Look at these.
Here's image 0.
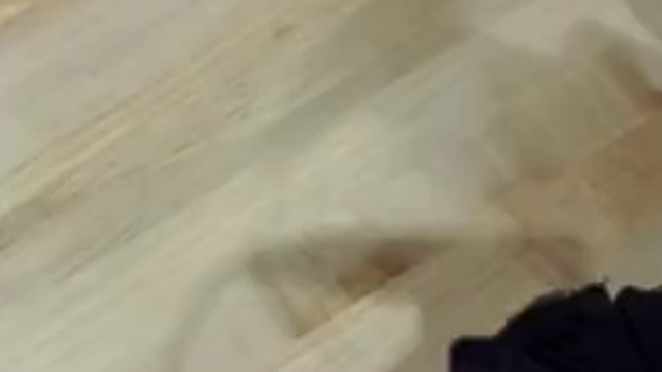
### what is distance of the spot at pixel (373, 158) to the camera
16.9 in or so.

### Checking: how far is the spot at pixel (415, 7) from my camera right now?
It's about 17.4 in away.

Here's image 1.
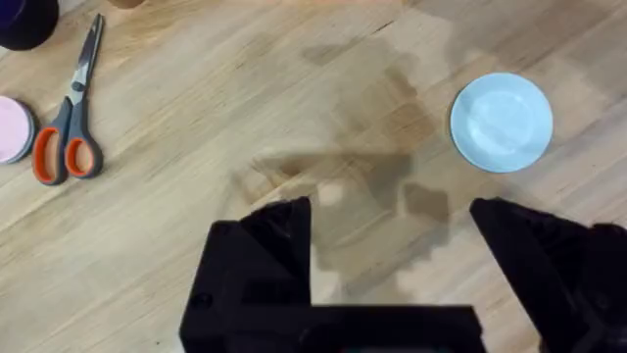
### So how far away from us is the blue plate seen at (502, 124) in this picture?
I'd estimate 16.2 in.

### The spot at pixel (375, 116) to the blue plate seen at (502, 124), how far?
~5.7 in

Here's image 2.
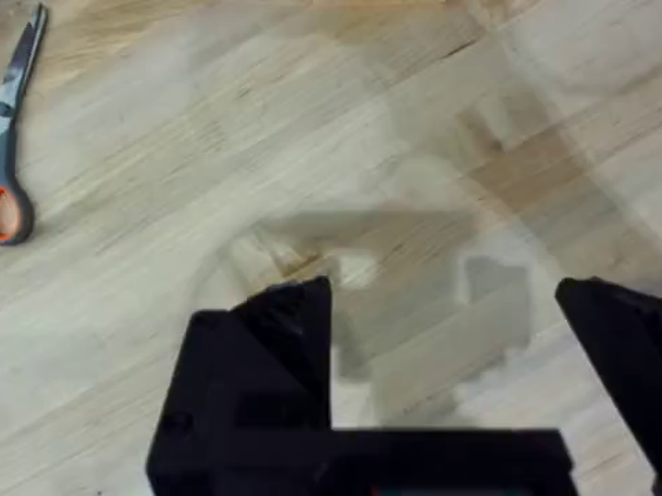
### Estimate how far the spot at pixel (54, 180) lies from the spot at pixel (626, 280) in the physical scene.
It comes to 18.3 in.

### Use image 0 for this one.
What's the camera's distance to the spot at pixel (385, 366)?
Approximately 16.1 in.

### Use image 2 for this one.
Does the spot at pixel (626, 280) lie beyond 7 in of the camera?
Yep

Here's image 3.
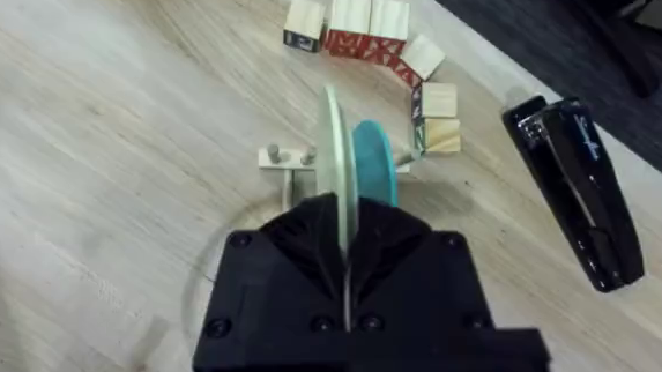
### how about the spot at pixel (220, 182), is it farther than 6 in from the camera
Yep

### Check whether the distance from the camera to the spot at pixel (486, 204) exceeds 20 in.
Nope

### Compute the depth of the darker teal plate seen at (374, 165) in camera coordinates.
Its depth is about 10.7 in.

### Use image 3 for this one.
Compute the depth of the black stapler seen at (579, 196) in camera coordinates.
It's 13.7 in away.

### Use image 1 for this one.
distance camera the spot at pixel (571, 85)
About 16.3 in from the camera.

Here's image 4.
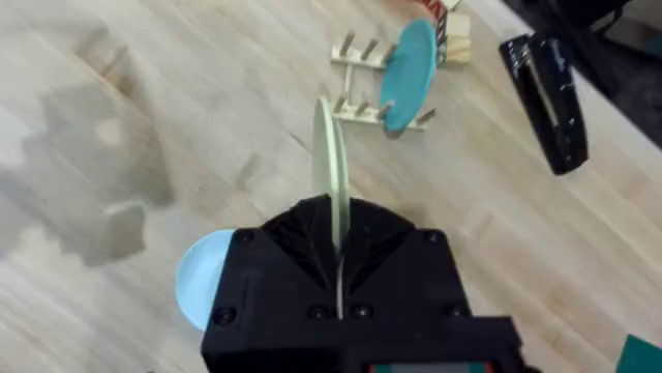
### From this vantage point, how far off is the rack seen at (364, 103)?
I'd say 16.2 in.

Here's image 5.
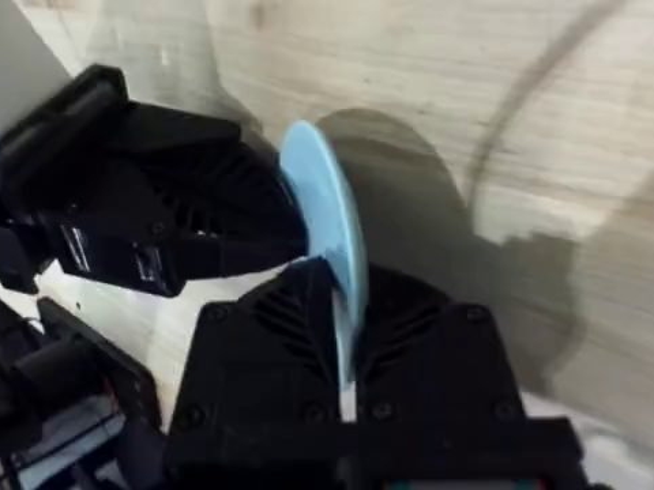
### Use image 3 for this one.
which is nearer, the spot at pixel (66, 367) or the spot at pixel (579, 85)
That would be the spot at pixel (66, 367).

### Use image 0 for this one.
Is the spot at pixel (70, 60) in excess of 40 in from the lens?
Nope

